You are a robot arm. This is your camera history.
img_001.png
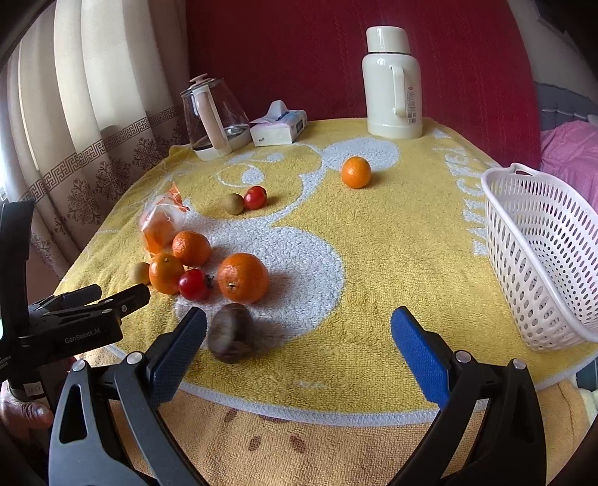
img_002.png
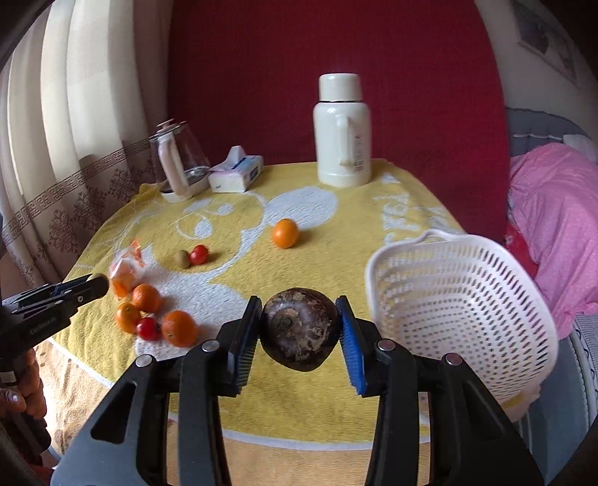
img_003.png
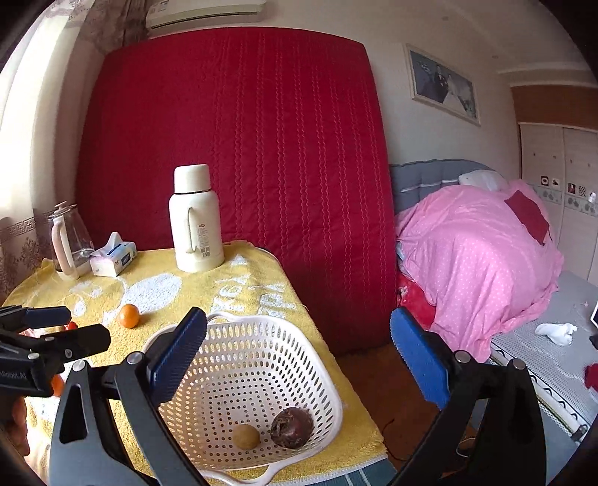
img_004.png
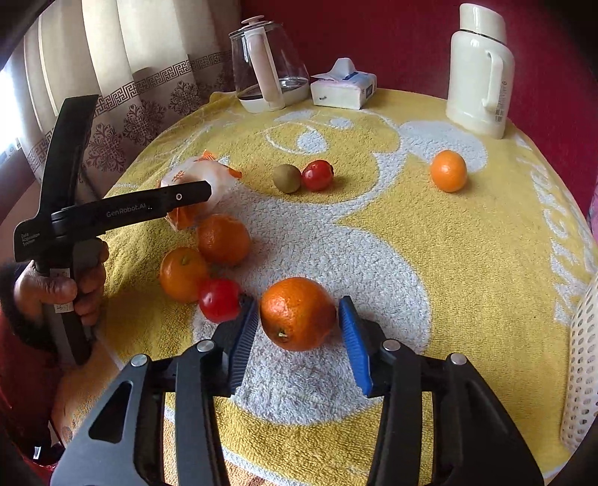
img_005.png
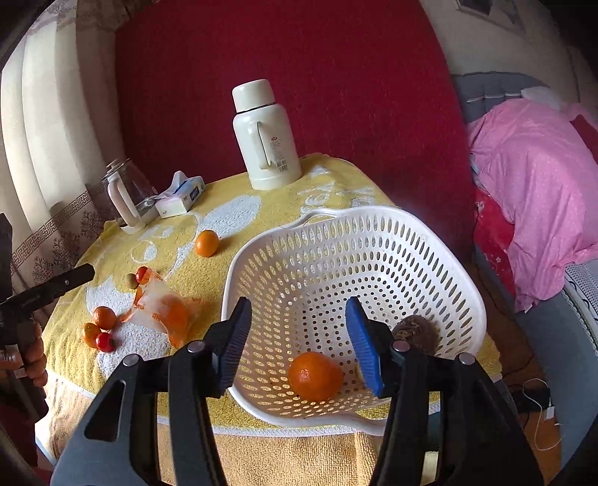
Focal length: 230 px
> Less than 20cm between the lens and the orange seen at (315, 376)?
yep
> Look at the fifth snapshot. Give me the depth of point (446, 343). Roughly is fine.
13cm
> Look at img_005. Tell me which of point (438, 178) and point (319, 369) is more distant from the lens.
point (438, 178)
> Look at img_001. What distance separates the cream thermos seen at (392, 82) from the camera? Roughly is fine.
32cm
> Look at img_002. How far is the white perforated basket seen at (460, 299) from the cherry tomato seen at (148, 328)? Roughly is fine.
36cm
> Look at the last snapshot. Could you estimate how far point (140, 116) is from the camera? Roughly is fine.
89cm
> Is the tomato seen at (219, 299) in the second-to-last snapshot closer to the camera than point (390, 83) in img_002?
yep
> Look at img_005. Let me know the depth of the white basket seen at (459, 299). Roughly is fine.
13cm
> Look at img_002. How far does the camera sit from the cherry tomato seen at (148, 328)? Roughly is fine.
21cm
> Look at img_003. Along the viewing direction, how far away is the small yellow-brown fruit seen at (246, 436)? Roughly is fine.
15cm
